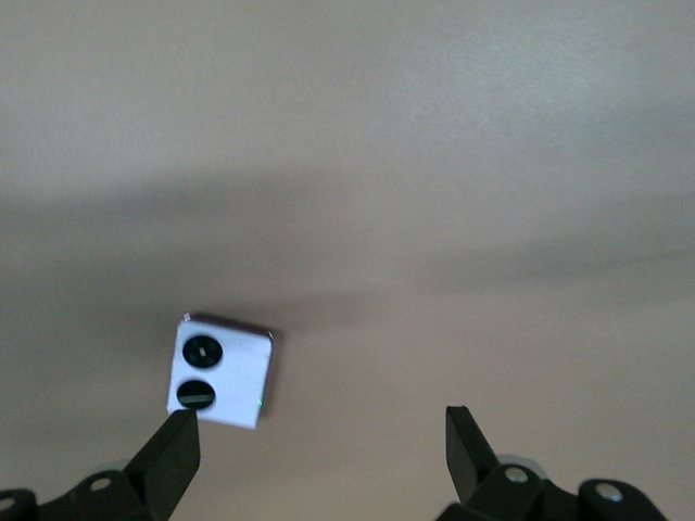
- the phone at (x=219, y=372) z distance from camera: 331 mm.
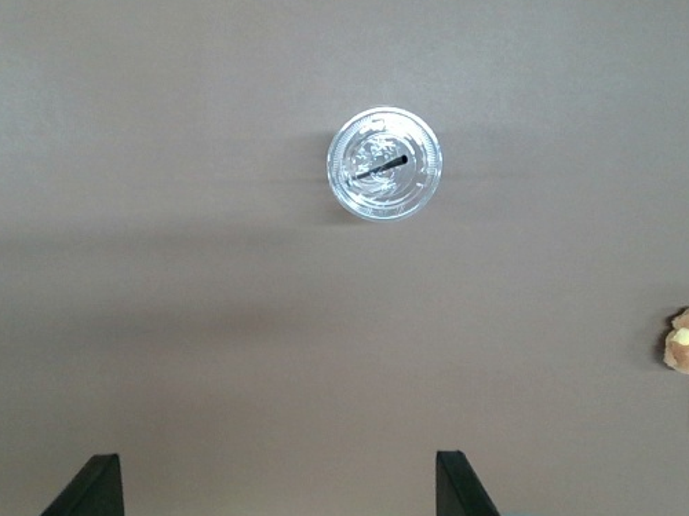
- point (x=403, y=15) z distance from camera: 570 mm.
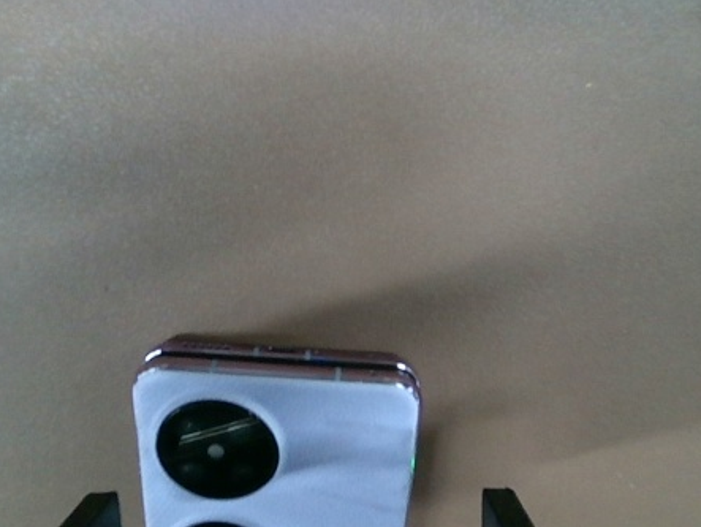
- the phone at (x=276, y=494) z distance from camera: 162 mm.
